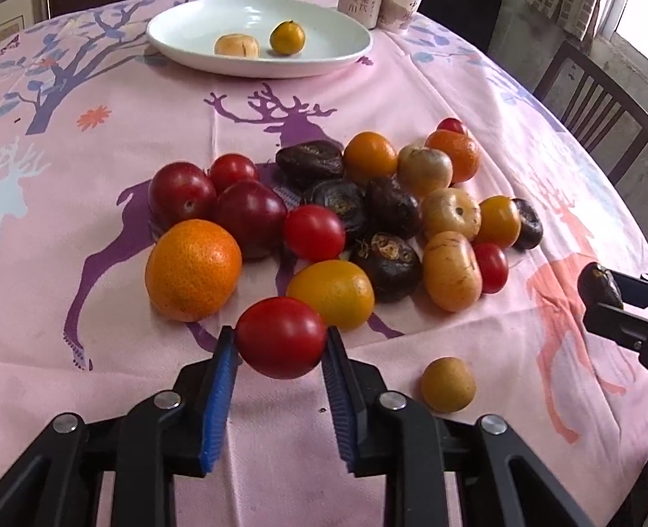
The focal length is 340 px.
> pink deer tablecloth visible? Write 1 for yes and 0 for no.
1
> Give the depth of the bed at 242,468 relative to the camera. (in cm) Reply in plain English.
The camera can't see the bed from here.
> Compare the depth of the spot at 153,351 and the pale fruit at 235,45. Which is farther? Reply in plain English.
From the camera's viewpoint, the farther of the spot at 153,351 and the pale fruit at 235,45 is the pale fruit at 235,45.
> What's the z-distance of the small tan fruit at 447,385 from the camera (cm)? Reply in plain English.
The distance from the camera to the small tan fruit at 447,385 is 14.4 cm.
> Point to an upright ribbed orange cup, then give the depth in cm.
I can't answer that: there isn't an upright ribbed orange cup in the photo.
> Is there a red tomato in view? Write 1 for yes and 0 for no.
1
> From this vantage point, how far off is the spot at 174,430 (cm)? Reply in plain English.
By my estimate, the spot at 174,430 is 6.8 cm from the camera.
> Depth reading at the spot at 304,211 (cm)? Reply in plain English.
In camera coordinates, the spot at 304,211 has a depth of 16.3 cm.
